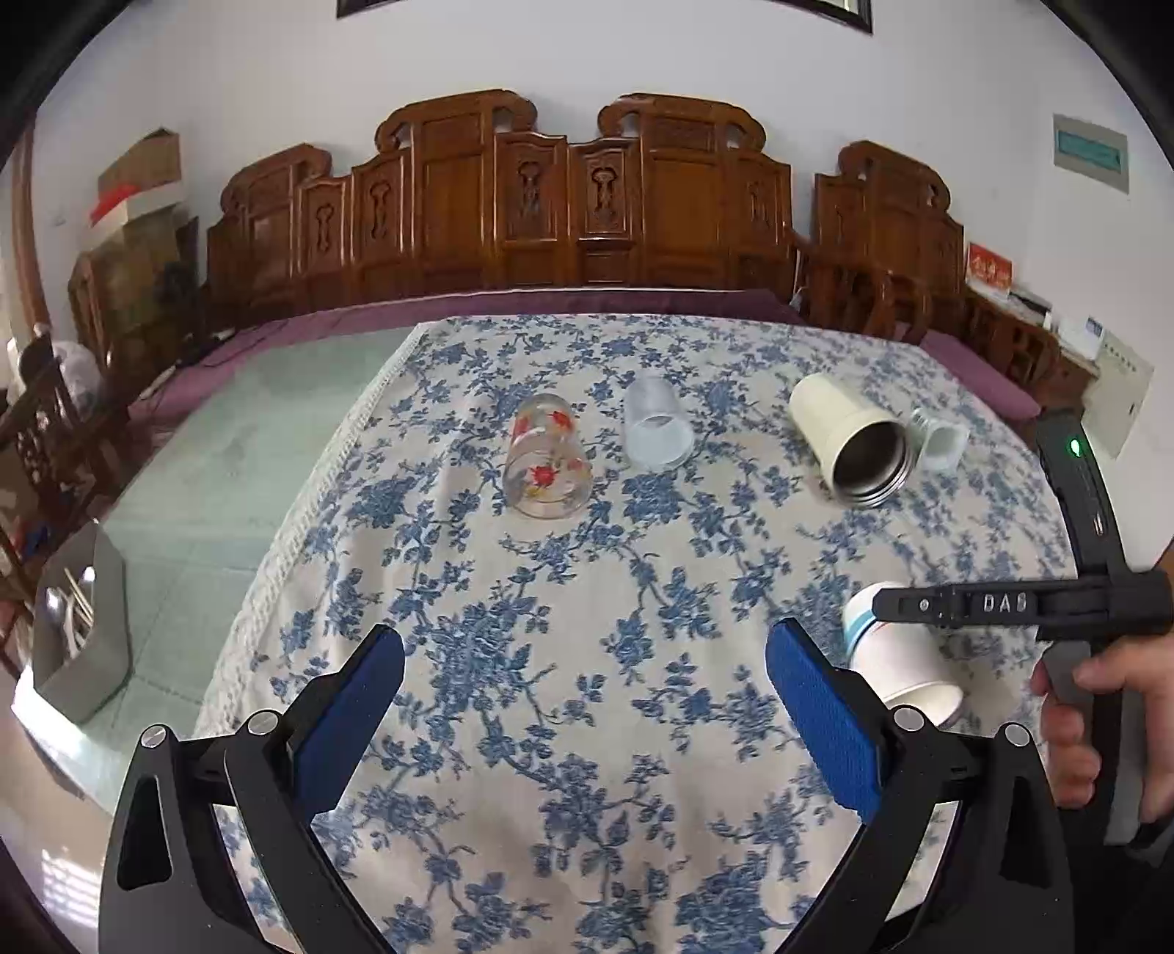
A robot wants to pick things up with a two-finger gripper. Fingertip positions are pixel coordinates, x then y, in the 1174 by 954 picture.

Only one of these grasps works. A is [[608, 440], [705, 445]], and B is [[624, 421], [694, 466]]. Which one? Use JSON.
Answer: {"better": "A", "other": "slips"}

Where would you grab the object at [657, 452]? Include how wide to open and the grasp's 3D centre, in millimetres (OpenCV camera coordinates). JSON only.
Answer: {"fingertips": [[612, 421], [699, 440]], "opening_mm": 83, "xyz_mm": [63, -63, 411]}

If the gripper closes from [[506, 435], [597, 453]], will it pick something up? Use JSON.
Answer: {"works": true}

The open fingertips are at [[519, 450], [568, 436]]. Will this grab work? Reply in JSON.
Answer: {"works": false, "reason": "too_narrow"}

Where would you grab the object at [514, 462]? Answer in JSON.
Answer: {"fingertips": [[498, 454], [588, 432]]}

